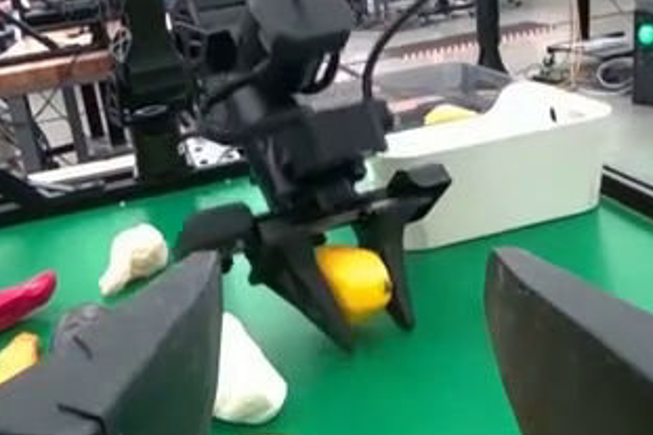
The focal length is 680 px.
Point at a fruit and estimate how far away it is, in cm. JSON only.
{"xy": [351, 265], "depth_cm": 41.2}
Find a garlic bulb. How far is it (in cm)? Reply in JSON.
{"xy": [141, 255], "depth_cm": 55.2}
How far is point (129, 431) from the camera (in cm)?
6.6
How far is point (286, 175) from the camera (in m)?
0.424
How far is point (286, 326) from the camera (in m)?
0.461
